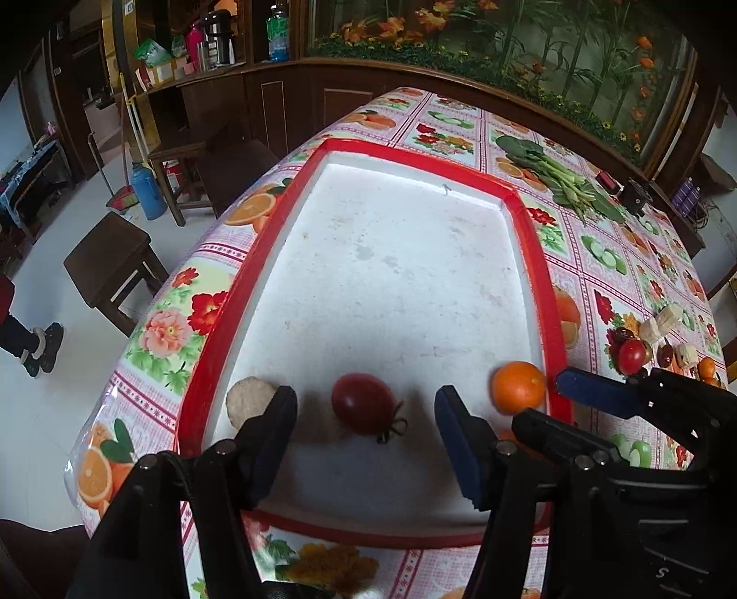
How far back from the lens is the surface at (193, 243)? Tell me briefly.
Roughly 116.8 centimeters.
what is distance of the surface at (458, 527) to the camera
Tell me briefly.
The depth is 11.5 centimeters.
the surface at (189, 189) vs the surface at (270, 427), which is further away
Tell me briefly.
The surface at (189, 189) is the farther one.
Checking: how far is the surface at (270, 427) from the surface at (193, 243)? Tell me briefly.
It's about 140.4 centimeters.
